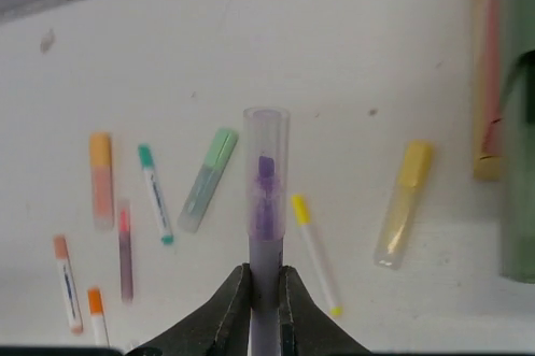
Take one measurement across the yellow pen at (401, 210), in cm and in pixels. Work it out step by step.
True size ≈ 11.8 cm
Endpoints: (384, 265), (423, 141)
Size in pixels = √((423 − 384)² + (265 − 141)²) = 130 px
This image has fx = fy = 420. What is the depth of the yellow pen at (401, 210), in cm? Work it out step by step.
Depth = focal length × true size ÷ size in pixels = 420 × 11.8 ÷ 130 = 38.1 cm
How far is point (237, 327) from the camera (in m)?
0.103
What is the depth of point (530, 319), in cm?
34.5
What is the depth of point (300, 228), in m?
0.417
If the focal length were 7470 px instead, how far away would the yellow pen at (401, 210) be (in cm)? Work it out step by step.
Depth = focal length × true size ÷ size in pixels = 7470 × 11.8 ÷ 130 = 678.0 cm
